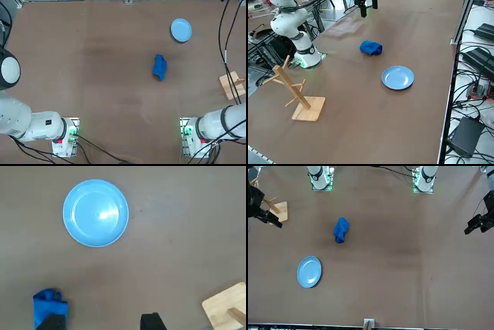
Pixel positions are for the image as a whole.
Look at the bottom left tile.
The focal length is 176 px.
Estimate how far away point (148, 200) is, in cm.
54.3
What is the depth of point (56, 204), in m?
0.543
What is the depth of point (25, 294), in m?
0.601
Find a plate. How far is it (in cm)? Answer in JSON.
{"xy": [95, 212], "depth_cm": 54.3}
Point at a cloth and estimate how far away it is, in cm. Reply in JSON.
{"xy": [48, 306], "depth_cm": 56.5}
